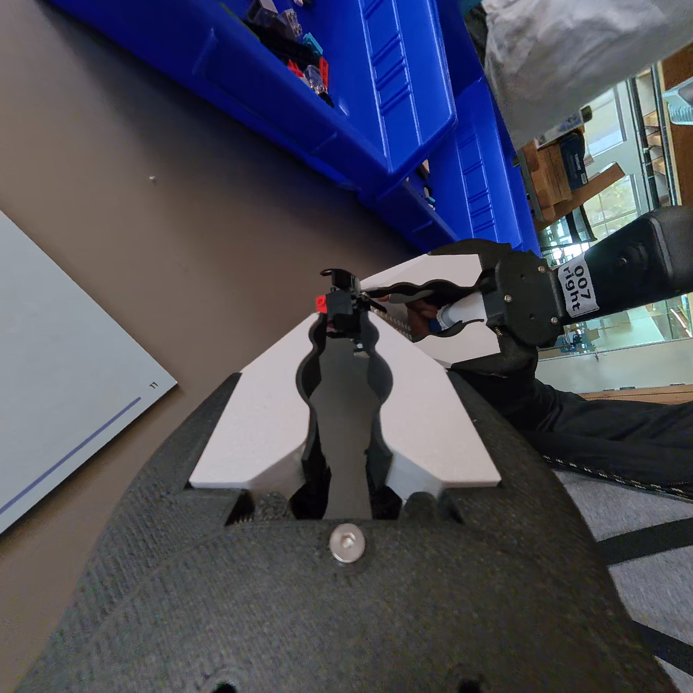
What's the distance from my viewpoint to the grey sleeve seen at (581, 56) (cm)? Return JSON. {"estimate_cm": 38.1}
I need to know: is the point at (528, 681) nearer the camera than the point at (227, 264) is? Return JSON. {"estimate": true}
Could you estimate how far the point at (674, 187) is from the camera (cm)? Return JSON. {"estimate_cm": 445.2}
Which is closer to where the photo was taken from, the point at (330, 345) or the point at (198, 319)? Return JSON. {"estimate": "point at (198, 319)"}
